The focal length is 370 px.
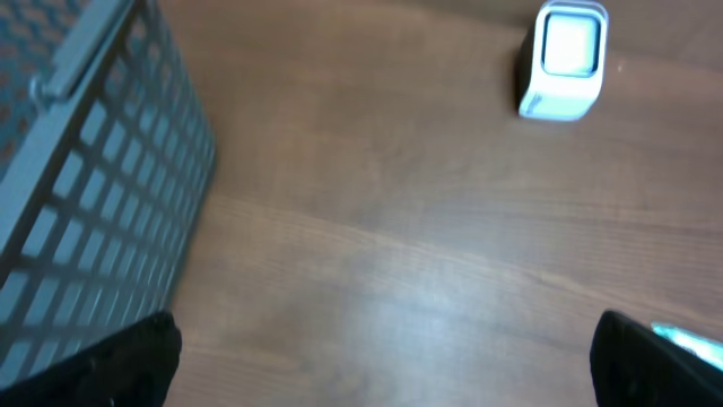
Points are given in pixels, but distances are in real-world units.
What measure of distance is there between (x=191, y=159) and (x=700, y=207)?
24.53 inches

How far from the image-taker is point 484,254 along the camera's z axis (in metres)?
0.442

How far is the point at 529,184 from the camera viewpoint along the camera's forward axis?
18.70 inches

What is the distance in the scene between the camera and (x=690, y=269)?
1.453ft

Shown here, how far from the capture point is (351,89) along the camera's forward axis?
51.7cm

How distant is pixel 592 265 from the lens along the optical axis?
44.1cm

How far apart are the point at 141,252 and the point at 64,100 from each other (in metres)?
0.157

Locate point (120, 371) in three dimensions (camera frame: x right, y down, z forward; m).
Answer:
(-0.051, 0.035, 0.076)

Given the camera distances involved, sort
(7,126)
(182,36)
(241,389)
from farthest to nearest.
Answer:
(182,36)
(7,126)
(241,389)

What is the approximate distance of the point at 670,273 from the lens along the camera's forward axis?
0.440 metres

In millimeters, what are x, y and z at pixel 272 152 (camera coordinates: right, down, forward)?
(-119, -69, 482)

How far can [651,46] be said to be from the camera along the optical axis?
54.9 cm

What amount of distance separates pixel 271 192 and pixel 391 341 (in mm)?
229

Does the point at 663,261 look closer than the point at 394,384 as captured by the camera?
No

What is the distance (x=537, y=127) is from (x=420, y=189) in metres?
0.192

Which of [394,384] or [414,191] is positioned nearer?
[394,384]

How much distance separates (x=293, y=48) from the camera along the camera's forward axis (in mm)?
540
